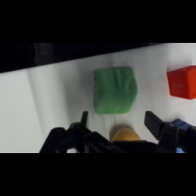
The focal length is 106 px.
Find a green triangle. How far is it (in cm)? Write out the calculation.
Location: (115, 89)
Edges: (115, 67), (115, 113)
Size in pixels = 113 - 67 = 46 px
Physical size ≈ 9.1 cm
Distance = focal length * physical size / size in pixels = 106 * 9.1 / 46 = 21.0 cm
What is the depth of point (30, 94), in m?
0.22
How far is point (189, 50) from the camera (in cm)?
23.3
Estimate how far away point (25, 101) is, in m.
0.23
